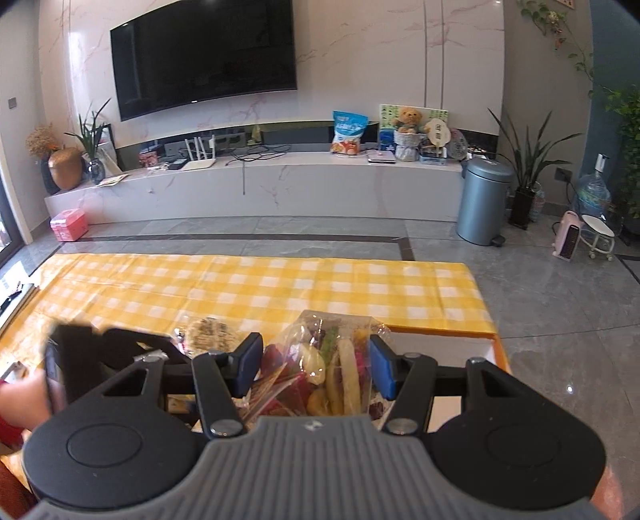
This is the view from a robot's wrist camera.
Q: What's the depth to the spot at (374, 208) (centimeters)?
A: I'd estimate 155.2 centimeters.
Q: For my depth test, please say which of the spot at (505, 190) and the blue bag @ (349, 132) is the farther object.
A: The blue bag @ (349, 132), I'd say.
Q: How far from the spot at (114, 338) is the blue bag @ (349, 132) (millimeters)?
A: Estimated: 1585 millimeters.
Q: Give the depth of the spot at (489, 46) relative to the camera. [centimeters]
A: Depth: 111.0 centimeters.
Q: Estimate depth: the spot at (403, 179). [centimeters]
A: I'd say 144.2 centimeters.
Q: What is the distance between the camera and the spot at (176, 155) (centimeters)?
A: The depth is 174.0 centimeters.
